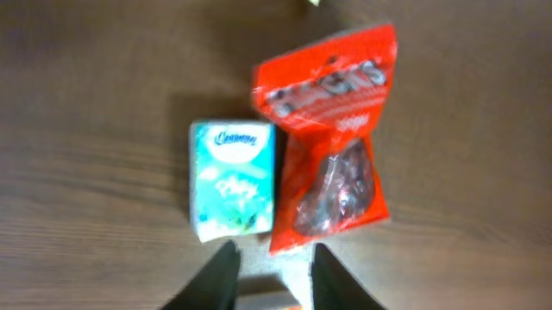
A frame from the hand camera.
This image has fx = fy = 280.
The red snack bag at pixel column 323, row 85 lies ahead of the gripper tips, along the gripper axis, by 11 centimetres.
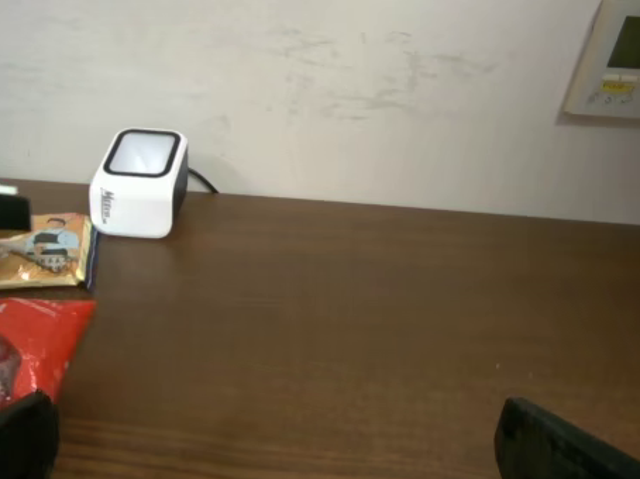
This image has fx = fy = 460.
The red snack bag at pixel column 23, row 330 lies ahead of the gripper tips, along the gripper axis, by 16 centimetres.
